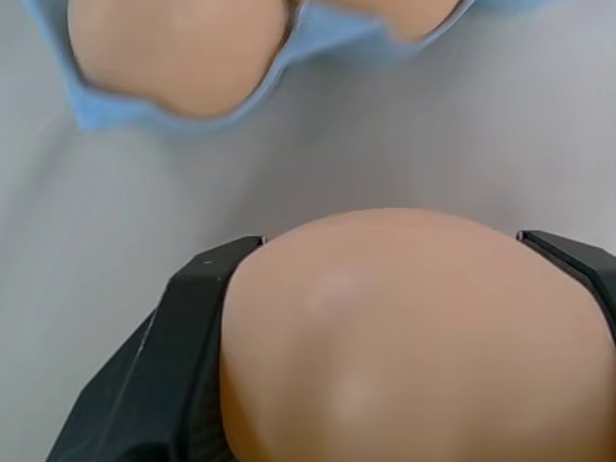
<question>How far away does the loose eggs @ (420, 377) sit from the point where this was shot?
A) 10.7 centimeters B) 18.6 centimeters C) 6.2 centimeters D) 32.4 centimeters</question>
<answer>C)</answer>
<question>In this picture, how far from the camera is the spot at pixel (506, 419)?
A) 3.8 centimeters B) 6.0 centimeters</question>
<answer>B)</answer>
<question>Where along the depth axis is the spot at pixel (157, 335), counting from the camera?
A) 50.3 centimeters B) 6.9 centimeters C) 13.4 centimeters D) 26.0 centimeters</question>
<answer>B)</answer>
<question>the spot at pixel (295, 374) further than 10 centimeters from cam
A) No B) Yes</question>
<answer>A)</answer>
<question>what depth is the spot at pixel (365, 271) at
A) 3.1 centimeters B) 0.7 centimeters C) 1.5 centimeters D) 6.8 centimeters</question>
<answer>D)</answer>
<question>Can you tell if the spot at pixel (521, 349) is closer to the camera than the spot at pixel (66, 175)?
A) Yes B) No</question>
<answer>A)</answer>
